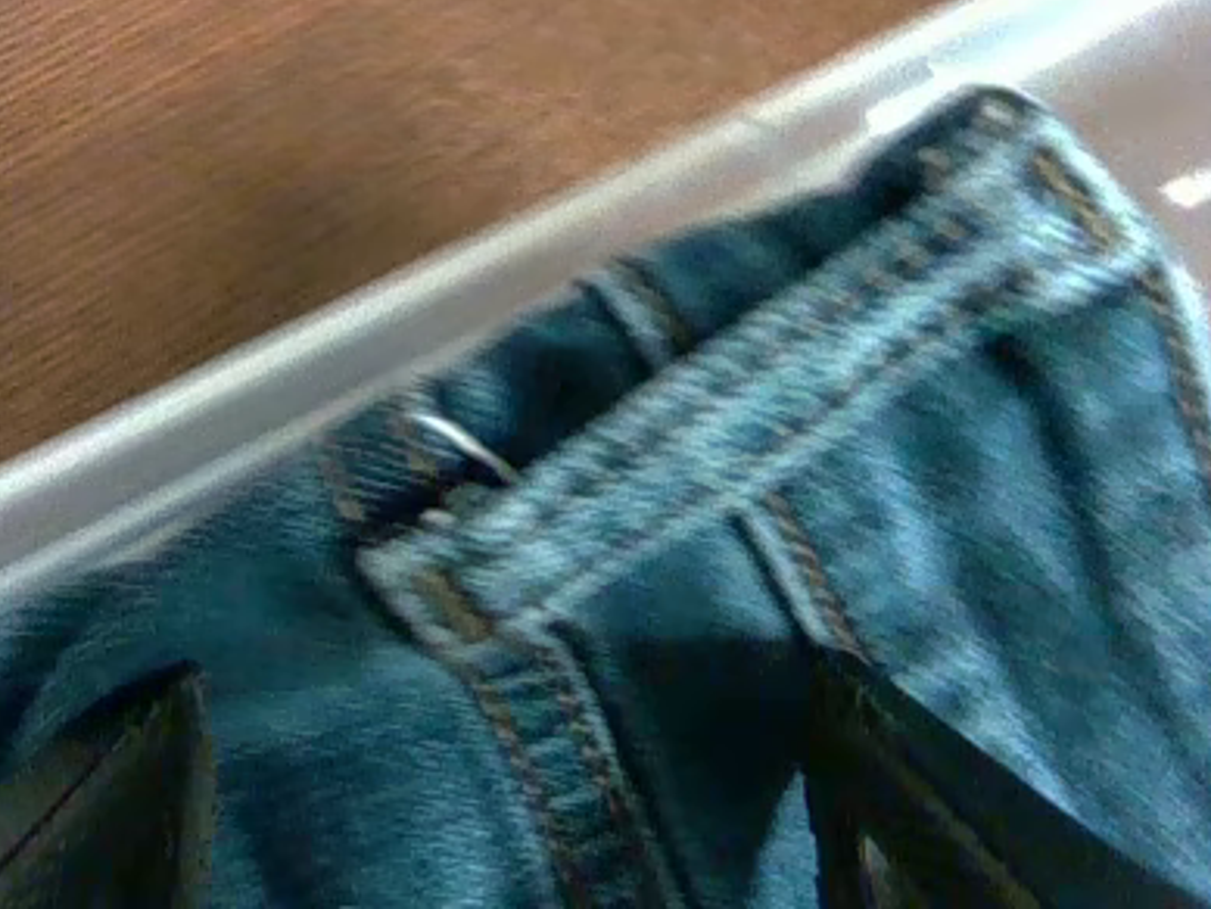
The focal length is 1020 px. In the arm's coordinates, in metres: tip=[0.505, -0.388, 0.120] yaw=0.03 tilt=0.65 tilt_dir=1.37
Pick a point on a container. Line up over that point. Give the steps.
Container: at (1206, 51)
Spot straight below the gripper: (404, 606)
Offset right in the picture ≈ 0.218 m
Offset up in the picture ≈ 0.151 m
Picture right, in the arm's axes = (cos(yaw), sin(yaw)) = (cos(0.03), sin(0.03)) = (1.000, 0.030)
Picture up, in the arm's axes = (-sin(yaw), cos(yaw)) = (-0.030, 1.000)
Move = offset right × picture right + offset up × picture up = 0.218 × (1.000, 0.030) + 0.151 × (-0.030, 1.000) = (0.213, 0.158) m
Target = tip + move = (0.505, -0.388) + (0.213, 0.158) = (0.718, -0.230) m
Distance to move = √(0.213² + 0.158²) = 0.265 m
Already lined up (within 0.02 m)? 0.265 ≥ 0.02, so no
